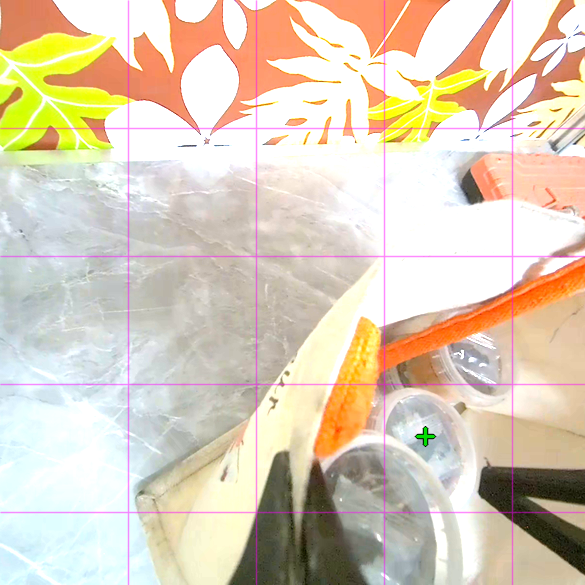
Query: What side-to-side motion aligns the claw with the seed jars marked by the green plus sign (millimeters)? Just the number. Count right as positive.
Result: 84
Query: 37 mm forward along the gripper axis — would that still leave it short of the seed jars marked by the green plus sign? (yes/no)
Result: yes
